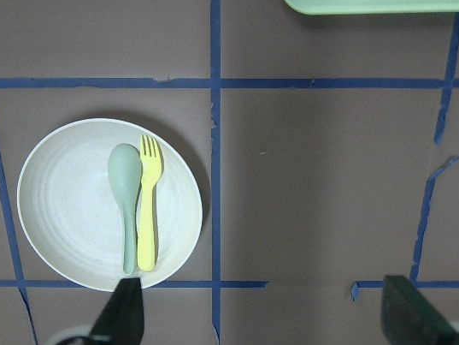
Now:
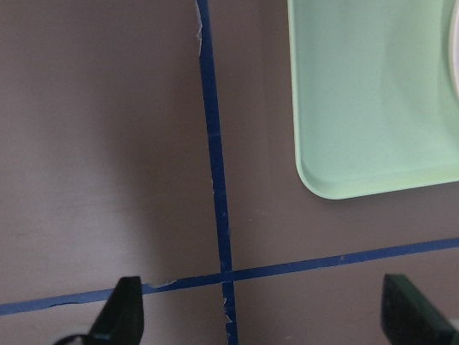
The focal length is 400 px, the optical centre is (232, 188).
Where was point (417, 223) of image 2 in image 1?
[382, 58]
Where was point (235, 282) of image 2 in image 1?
[221, 90]
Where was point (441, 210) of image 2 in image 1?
[404, 48]
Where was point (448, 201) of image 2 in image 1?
[410, 40]
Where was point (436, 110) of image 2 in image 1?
out of view
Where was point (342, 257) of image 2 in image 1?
[313, 80]
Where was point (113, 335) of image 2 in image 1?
on the gripper
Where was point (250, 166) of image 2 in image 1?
out of view
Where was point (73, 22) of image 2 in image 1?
out of view
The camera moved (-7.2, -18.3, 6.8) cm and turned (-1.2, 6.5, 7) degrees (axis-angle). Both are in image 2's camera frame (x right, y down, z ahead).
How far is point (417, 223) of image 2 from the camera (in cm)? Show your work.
Same point in image 1: (382, 58)
Lens distortion: small
With the camera's turn undone = (382, 58) rotated by (1.2, -6.5, -7) degrees = (316, 39)
Shift in y = 39 - 223 = -184 px
Pixels from centre = 39 - 188 = -149 px
Depth = (focal length * move down - pixels from centre * move ahead) / shift = (400 * (-18.3) - (-149) * 6.8) / (-184) = (-7320 - (-1013.2)) / (-184) = -6306.8 / (-184) = 34.3 cm
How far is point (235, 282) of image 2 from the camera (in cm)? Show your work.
Same point in image 1: (221, 90)
Lens distortion: small
With the camera's turn undone = (221, 90) rotated by (1.2, -6.5, -7) degrees = (163, 85)
Shift in y = 85 - 282 = -197 px
Pixels from centre = 85 - 188 = -103 px
Depth = (focal length * move down - pixels from centre * move ahead) / shift = (400 * (-18.3) - (-103) * 6.8) / (-197) = (-7320 - (-700.4)) / (-197) = -6619.6 / (-197) = 33.6 cm
